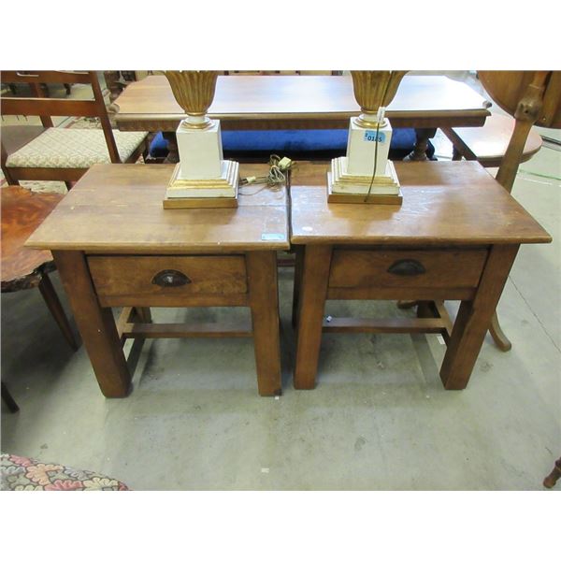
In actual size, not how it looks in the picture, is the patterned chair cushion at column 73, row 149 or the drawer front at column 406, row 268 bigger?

the patterned chair cushion

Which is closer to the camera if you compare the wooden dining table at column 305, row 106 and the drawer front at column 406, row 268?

the drawer front

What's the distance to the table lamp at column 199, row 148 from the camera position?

3.8 ft

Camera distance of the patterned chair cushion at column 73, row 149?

6.0 ft

